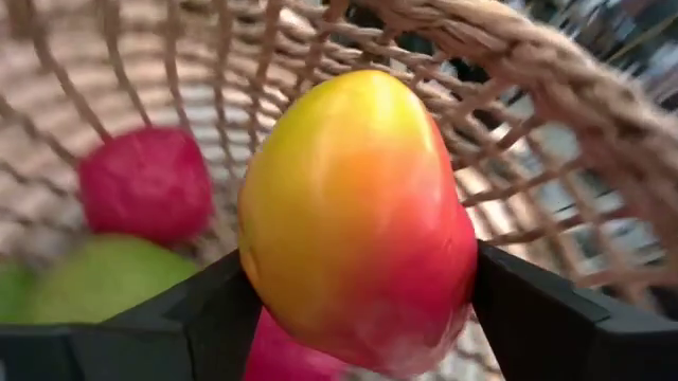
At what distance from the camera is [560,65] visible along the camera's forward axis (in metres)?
0.11

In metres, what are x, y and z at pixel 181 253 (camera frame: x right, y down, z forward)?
(-0.104, 0.041, 0.229)

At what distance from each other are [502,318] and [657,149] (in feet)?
0.25

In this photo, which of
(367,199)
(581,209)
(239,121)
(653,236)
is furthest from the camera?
(239,121)

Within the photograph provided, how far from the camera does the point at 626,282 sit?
141 millimetres

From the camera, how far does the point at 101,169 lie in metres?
0.18

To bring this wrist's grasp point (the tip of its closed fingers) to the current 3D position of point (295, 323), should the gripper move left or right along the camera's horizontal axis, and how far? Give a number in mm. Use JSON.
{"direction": "left", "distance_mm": 21}

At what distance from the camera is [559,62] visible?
106 millimetres

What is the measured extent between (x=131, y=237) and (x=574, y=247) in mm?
215

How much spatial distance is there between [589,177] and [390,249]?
11.2 centimetres

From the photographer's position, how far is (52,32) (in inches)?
5.44

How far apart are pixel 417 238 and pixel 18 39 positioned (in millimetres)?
169

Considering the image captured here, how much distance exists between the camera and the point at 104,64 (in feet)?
0.56

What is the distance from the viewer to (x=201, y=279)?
0.07 metres

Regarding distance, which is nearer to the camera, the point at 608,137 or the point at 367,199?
the point at 367,199

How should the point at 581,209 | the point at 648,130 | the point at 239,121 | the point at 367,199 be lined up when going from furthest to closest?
1. the point at 239,121
2. the point at 581,209
3. the point at 648,130
4. the point at 367,199

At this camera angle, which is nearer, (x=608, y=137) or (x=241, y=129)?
(x=608, y=137)

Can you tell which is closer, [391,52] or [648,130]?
[648,130]

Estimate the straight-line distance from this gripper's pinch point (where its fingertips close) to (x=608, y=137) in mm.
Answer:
89

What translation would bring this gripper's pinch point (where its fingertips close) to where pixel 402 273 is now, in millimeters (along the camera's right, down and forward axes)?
(4, -1, -35)

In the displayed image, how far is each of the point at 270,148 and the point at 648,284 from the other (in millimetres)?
155

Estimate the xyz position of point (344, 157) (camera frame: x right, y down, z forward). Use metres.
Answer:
(0.002, -0.007, 0.071)

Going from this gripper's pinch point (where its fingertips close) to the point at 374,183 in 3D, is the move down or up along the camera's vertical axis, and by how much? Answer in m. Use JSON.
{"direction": "up", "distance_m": 0.020}

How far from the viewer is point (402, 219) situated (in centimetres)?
7.1

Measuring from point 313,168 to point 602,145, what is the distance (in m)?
0.11

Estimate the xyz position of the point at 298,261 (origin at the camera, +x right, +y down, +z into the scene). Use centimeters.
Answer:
(-0.8, 1.5, 7.5)

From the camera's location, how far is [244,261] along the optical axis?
0.08m
